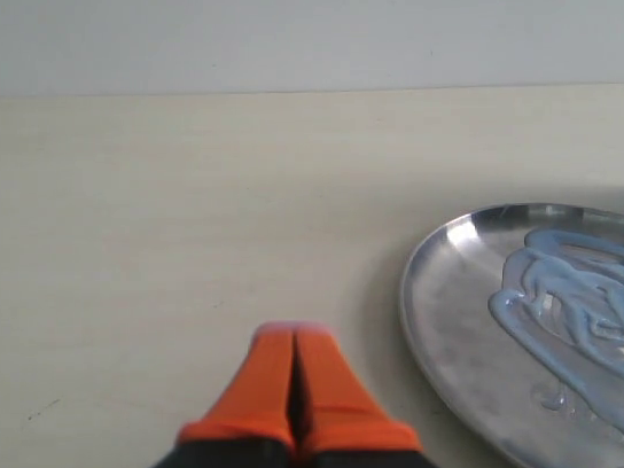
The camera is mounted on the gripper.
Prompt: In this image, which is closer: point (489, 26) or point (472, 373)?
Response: point (472, 373)

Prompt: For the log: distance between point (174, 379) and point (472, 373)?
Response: 168 mm

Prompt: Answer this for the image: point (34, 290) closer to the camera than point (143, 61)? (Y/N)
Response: Y

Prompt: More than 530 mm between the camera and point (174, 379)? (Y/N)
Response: N

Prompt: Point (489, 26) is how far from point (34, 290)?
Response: 537 mm

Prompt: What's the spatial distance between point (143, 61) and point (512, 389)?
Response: 496 mm

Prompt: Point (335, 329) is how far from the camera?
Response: 354 mm

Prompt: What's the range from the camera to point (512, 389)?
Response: 319 mm

